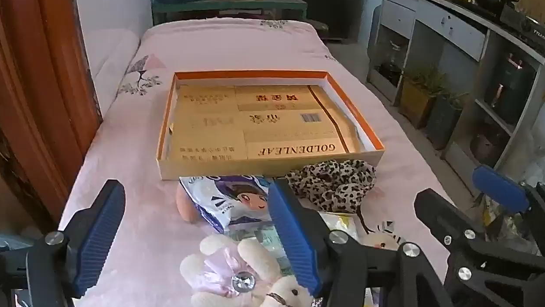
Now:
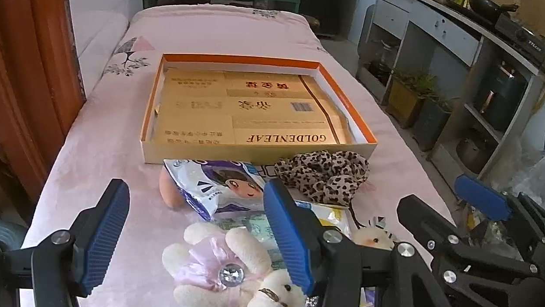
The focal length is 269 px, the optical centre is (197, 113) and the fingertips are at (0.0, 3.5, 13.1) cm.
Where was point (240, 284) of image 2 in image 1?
[251, 290]
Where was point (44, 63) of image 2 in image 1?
[61, 88]
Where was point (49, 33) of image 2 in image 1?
[64, 60]
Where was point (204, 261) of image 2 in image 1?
[218, 270]
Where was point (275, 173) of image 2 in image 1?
[285, 183]
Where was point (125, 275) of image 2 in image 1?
[146, 286]
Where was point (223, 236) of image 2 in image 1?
[235, 247]
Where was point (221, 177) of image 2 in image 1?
[233, 191]
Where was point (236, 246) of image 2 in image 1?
[248, 255]
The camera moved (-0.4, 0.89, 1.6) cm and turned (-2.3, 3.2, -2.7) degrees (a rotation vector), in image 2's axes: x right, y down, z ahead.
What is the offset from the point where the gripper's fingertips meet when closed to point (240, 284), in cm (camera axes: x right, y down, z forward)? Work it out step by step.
Same point in image 1: (251, 290)
Lens distortion: too large to triangulate
Depth by eye ≈ 14.1 cm
Right of the camera ≈ 2.6 cm
Down from the camera ≈ 10.5 cm
From the fingertips = (right, down, depth) - fingertips = (2.6, 10.5, 14.1) - (0.0, 3.5, 13.1) = (2.6, 7.0, 1.0) cm
Between the fingers? no
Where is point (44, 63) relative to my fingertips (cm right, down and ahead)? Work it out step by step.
Same point in image 1: (61, 88)
Lens distortion: too large to triangulate
Depth by eye ≈ 28.7 cm
Right of the camera ≈ -18.9 cm
Down from the camera ≈ -6.2 cm
From the fingertips = (right, down, depth) - fingertips = (-18.9, -6.2, 28.7) - (0.0, 3.5, 13.1) = (-18.9, -9.7, 15.6) cm
Between the fingers? no
